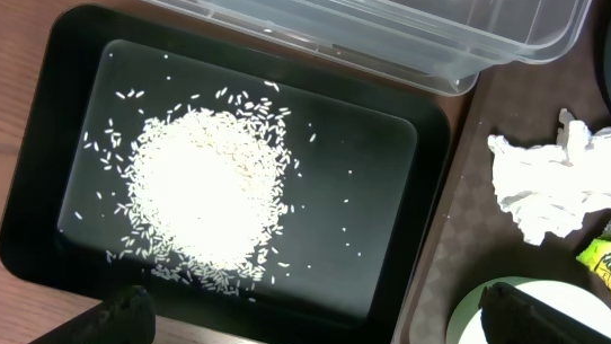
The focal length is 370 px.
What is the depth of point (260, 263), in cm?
27.8
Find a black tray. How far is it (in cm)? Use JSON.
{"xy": [380, 175], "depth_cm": 27.8}
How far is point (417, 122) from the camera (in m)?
0.272
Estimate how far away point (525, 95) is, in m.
0.278
